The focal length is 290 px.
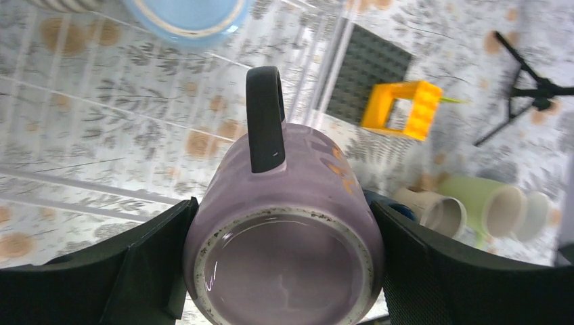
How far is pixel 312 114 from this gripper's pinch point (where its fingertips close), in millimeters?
278

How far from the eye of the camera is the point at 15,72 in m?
0.302

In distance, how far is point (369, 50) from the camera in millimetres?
408

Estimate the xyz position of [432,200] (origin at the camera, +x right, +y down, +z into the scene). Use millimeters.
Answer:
(203, 48, 406)

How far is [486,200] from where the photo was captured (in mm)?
408

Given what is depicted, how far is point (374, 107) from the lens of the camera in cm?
41.9

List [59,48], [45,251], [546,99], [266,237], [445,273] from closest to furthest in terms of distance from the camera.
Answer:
[445,273] < [266,237] < [59,48] < [45,251] < [546,99]

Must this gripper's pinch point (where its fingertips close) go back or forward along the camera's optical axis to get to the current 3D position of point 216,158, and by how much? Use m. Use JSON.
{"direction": "forward", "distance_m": 0.233}

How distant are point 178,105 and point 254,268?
0.298 metres

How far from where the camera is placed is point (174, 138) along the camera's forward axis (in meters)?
0.361

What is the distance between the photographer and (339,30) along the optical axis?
0.396 m

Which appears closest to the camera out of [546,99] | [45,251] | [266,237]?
[266,237]

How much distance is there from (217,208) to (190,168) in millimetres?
290

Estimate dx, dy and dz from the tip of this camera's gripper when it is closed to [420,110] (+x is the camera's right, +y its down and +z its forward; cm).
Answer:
(15.5, -8.3, 18.6)

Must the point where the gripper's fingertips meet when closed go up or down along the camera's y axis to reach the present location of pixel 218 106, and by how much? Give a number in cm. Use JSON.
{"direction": "up", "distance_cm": 9.4}

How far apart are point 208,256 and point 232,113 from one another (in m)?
0.295

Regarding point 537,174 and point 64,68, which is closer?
point 64,68

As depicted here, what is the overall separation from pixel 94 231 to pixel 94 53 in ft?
0.686

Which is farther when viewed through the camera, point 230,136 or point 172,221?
point 230,136

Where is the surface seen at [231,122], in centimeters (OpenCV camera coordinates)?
(-7.4, -5.6, 37.9)

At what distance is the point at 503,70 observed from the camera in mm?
498

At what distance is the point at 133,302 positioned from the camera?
0.265 ft

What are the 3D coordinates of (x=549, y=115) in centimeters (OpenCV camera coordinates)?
(50.1, -9.6, 55.3)

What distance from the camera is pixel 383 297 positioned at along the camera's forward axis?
515 millimetres

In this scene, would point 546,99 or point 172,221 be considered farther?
point 546,99

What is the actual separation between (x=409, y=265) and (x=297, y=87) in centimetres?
33.3

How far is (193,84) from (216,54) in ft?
0.152
